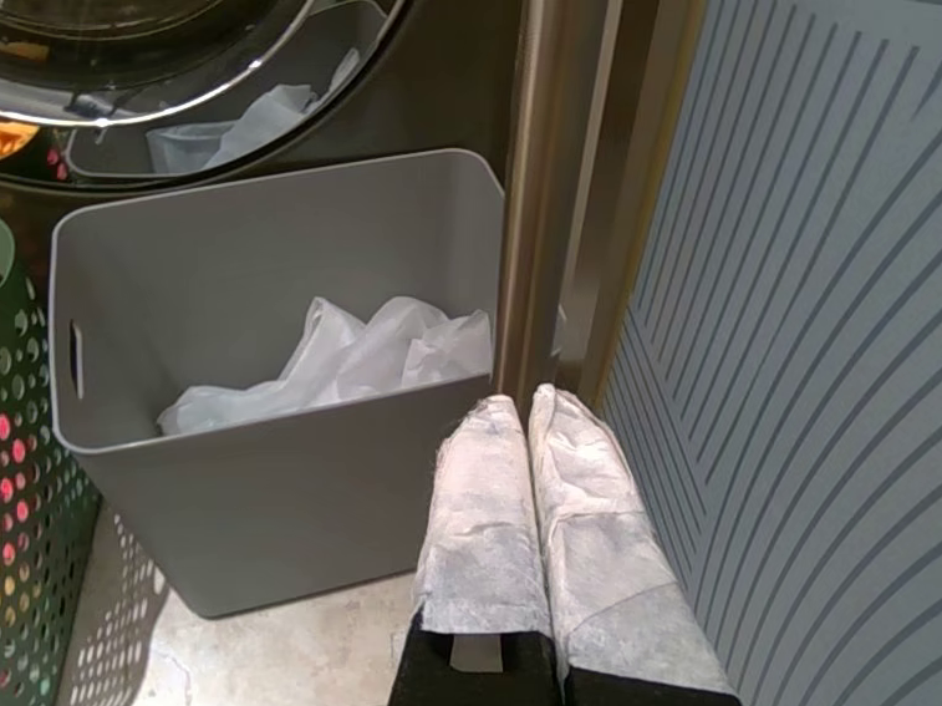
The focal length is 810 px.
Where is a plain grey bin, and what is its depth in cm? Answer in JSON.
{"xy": [275, 506], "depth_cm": 62.2}
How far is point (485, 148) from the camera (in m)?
0.727
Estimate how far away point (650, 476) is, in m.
0.401
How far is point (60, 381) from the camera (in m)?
0.566
